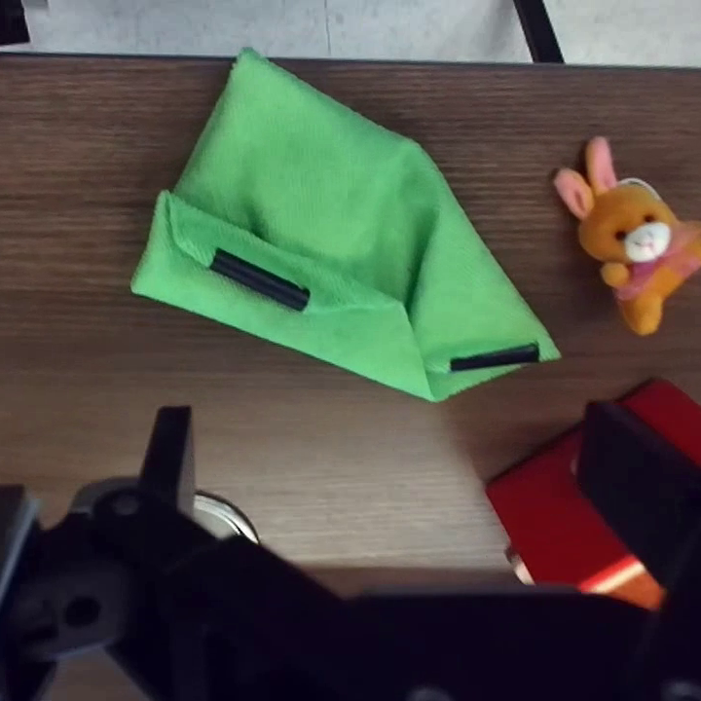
| distance camera to the plush toy at (649,242) | 11.8 in. |
| the green towel at (327,223) width, estimated | 4.1 in. |
| the green towel at (327,223) maximum length | 7.4 in. |
